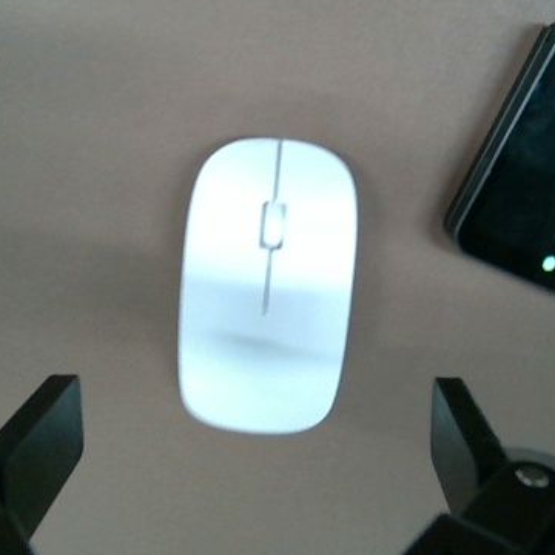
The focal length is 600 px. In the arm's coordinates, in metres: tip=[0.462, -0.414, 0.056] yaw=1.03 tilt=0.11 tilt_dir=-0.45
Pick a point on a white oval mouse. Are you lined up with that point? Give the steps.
White oval mouse: at (267, 285)
Going straight down, the gripper lands at: (263, 348)
Offset right in the image ≈ 0.001 m
Offset up in the image ≈ 0.023 m
Image right, in the arm's axes = (cos(yaw), sin(yaw)) = (cos(1.03), sin(1.03)) = (0.515, 0.857)
Image up, in the arm's axes = (-sin(yaw), cos(yaw)) = (-0.857, 0.515)
Move = offset right · image right + offset up · image up = 0.001 · (0.515, 0.857) + 0.023 · (-0.857, 0.515) = (-0.019, 0.013) m
Target = tip + move = (0.462, -0.414) + (-0.019, 0.013) = (0.443, -0.401) m
Length of the move = √((-0.019)² + 0.013²) = 0.023 m
Lined up (within 0.02 m)? 0.023 ≥ 0.02, so no
